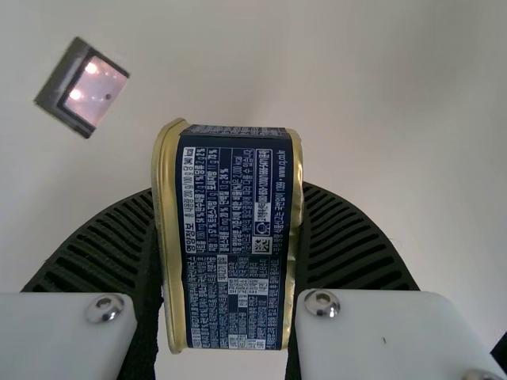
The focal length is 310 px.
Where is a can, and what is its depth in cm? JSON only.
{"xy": [227, 182], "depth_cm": 9.8}
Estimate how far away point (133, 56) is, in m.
0.231
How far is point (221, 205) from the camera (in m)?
0.100
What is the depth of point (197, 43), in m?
0.229
